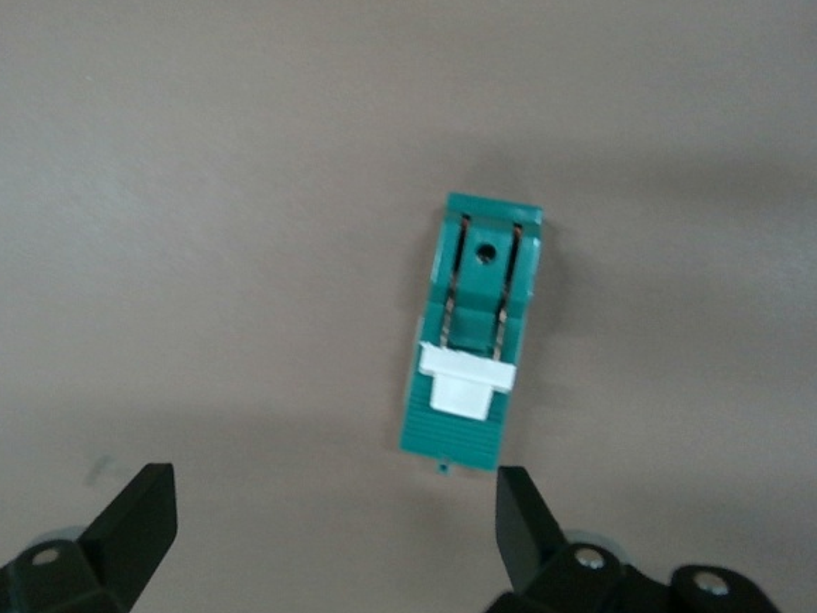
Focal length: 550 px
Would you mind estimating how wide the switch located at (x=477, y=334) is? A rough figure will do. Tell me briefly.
roughly 44 mm

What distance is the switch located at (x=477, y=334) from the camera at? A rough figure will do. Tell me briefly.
It's about 229 mm away.

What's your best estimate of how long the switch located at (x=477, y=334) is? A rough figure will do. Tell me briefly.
123 mm.

